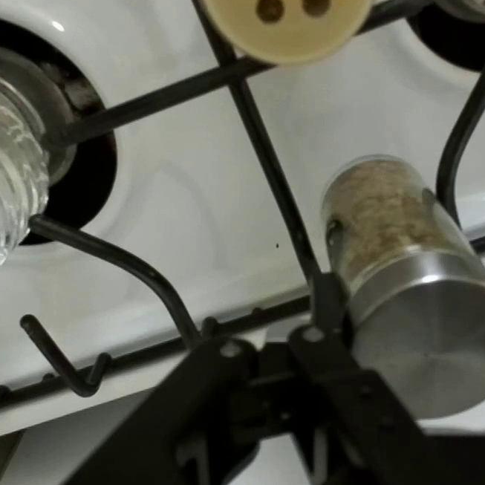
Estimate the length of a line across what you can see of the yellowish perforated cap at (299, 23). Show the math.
True size ≈ 3.3 cm
Opposite edges: (215, 23), (362, 23)
Size in the image = 362 − 215 = 147 px
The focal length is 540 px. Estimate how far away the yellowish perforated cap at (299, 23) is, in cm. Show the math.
Depth = focal length × true size ÷ size in the image = 540 × 3.3 ÷ 147 = 12.1 cm
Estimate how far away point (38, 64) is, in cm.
22.3
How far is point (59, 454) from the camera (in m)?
0.344
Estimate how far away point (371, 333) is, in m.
0.135
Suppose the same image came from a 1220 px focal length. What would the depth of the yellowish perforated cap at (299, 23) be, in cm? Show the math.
Depth = focal length × true size ÷ size in the image = 1220 × 3.3 ÷ 147 = 27.4 cm
